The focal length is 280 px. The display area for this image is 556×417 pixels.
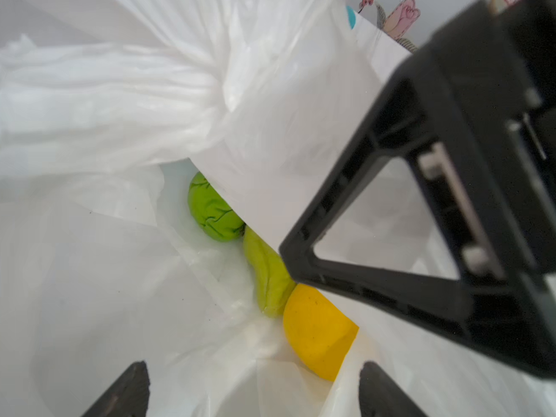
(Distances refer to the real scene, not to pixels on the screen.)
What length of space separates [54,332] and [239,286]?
0.156 meters

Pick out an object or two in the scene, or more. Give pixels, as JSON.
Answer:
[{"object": "bag", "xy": [28, 125]}]

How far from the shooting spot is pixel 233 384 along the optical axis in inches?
8.75

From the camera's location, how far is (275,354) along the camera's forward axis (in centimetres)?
23.8

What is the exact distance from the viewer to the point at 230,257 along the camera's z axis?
273mm

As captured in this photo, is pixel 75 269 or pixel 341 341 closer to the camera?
pixel 341 341

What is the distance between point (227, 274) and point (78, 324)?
0.426 feet

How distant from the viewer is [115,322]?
0.227 metres

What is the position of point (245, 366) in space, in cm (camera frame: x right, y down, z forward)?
(-2.8, 12.2, 23.0)

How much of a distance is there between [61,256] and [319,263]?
0.254 m

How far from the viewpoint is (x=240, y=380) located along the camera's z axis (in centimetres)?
22.5

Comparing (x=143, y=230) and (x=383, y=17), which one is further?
(x=383, y=17)

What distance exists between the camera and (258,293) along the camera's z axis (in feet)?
0.830

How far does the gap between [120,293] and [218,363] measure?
10.3cm

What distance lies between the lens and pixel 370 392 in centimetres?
8.8

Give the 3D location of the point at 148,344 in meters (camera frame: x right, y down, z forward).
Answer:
(-0.108, 0.105, 0.224)

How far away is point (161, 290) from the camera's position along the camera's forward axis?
246 mm

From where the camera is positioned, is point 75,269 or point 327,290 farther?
point 75,269
